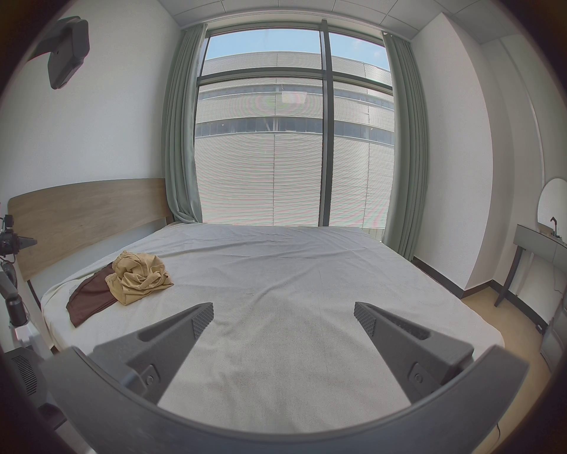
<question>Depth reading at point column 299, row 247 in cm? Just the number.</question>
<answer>96</answer>
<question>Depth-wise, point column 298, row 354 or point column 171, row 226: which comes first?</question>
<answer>point column 298, row 354</answer>
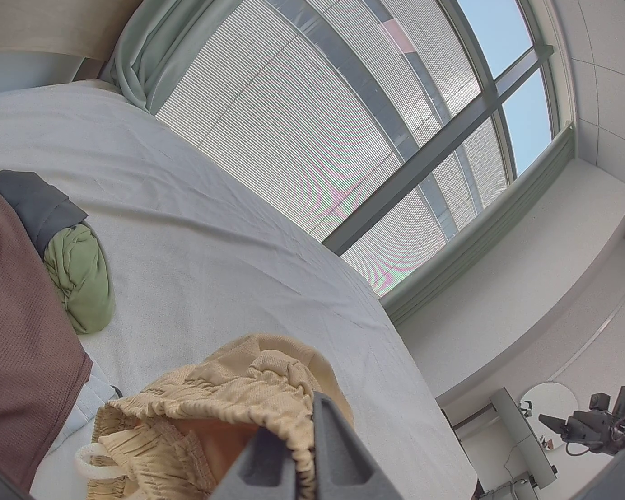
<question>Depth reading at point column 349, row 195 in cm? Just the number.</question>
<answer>149</answer>
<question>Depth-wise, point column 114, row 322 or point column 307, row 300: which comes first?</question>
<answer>point column 114, row 322</answer>
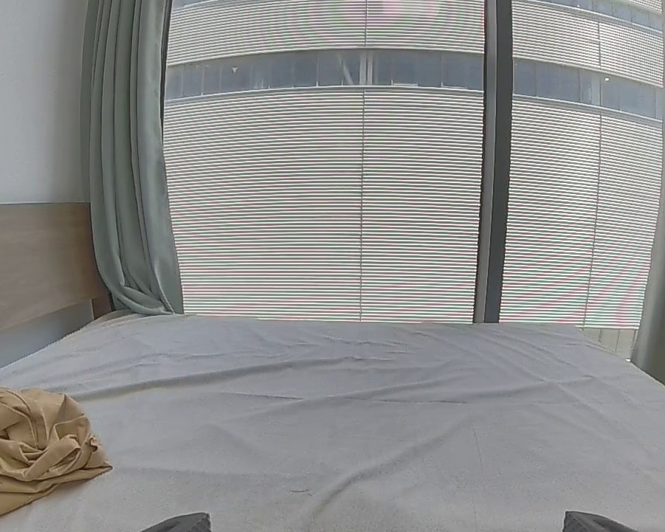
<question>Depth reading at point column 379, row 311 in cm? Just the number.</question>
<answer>158</answer>
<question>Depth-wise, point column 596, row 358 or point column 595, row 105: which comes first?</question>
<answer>point column 596, row 358</answer>
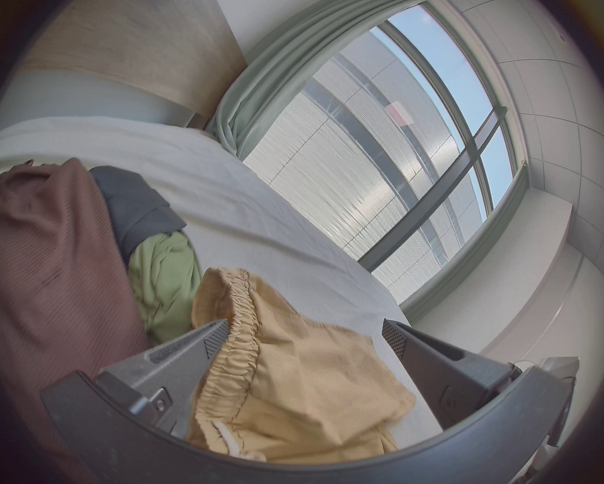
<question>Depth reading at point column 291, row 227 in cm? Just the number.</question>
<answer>66</answer>
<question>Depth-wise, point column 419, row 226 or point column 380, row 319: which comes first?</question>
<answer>point column 380, row 319</answer>
